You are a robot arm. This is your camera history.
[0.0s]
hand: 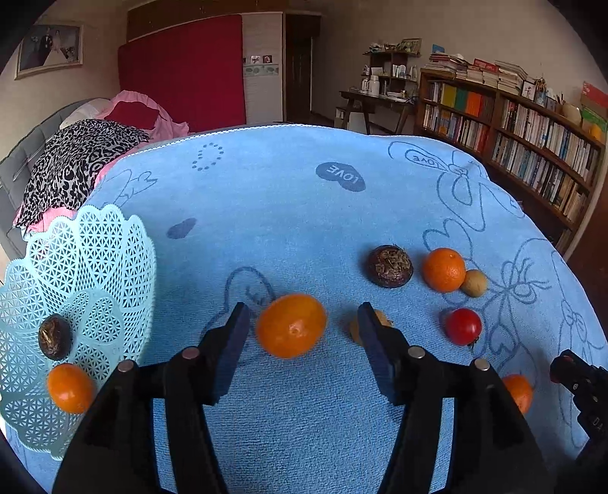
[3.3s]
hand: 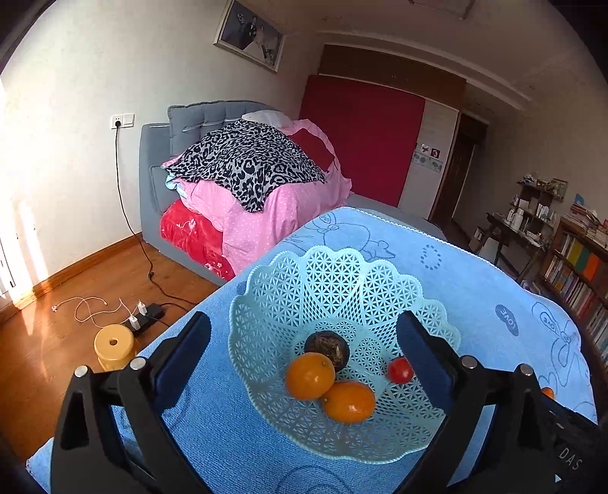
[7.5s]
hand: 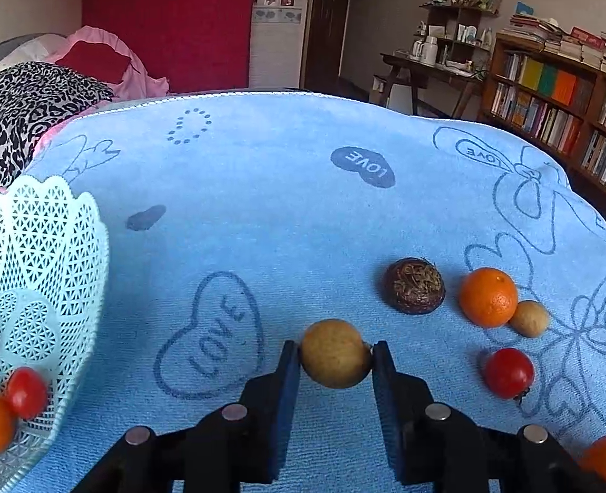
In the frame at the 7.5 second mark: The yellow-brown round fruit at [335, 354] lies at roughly 0.11 m from the camera.
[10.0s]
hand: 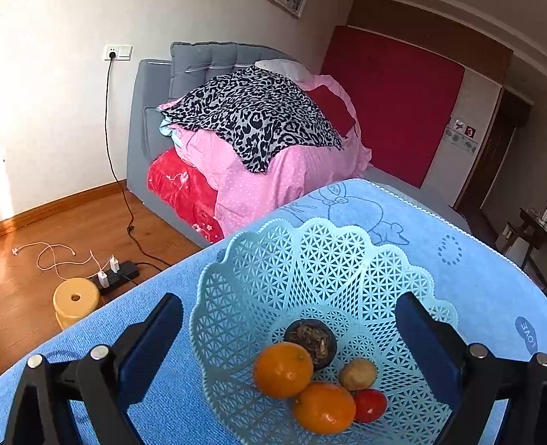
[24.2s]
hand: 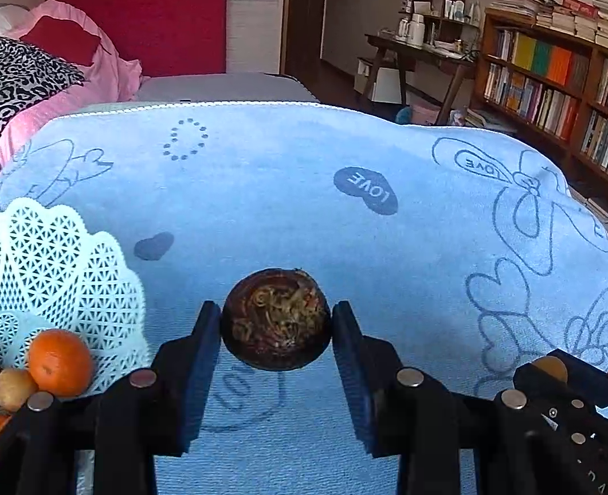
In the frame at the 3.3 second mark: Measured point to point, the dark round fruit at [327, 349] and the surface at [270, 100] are 2.95 m apart.
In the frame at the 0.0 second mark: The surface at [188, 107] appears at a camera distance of 2.47 m.
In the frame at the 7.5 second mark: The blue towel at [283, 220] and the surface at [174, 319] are 0.11 m apart.
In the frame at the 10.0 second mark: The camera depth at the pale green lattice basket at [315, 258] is 0.24 m.
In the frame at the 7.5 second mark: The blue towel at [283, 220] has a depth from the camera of 0.24 m.
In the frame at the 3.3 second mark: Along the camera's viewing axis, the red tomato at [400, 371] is 0.18 m out.
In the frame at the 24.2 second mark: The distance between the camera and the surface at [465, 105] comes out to 1.99 m.
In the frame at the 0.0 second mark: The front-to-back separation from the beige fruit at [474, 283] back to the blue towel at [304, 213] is 0.08 m.
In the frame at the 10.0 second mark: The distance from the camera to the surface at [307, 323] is 0.19 m.
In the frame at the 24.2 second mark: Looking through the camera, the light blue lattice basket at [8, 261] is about 0.18 m away.
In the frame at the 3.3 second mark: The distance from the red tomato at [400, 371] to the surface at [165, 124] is 1.72 m.
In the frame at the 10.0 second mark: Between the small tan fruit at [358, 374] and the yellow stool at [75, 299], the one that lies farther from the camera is the yellow stool.
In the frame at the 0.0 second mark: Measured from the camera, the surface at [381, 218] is 0.24 m away.
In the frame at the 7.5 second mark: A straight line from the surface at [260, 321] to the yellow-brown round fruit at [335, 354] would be 0.08 m long.
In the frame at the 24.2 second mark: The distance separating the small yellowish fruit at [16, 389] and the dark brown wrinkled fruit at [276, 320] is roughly 0.15 m.
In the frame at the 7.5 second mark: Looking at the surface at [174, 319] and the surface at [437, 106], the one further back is the surface at [437, 106].
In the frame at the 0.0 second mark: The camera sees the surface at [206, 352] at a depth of 0.08 m.
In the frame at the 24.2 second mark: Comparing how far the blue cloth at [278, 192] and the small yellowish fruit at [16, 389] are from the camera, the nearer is the small yellowish fruit.
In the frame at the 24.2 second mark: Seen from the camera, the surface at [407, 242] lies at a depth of 0.30 m.
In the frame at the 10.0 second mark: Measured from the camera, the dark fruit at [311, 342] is 0.17 m away.
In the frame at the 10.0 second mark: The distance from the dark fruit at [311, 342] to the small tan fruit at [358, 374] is 0.04 m.
